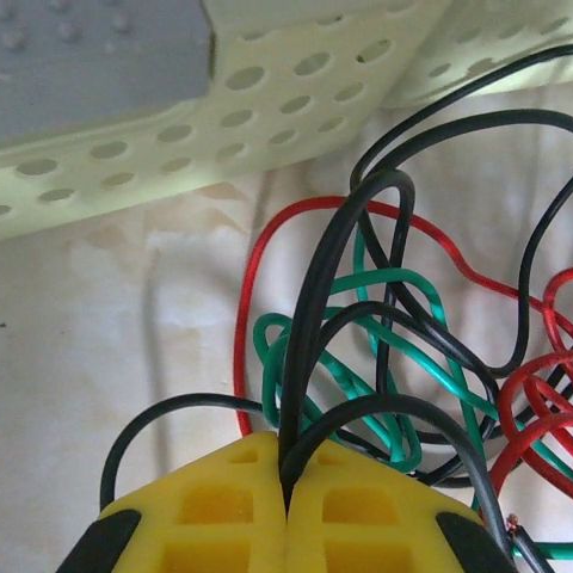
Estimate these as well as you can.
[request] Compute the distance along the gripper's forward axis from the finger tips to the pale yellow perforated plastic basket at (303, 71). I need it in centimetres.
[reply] 3.8 centimetres
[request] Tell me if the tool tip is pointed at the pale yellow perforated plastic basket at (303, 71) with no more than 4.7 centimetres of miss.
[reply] no
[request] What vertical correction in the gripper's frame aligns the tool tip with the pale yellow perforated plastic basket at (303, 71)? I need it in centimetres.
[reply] up by 7.0 centimetres
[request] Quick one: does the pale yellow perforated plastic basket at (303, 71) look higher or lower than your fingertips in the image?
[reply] higher
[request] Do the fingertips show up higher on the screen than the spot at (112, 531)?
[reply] yes
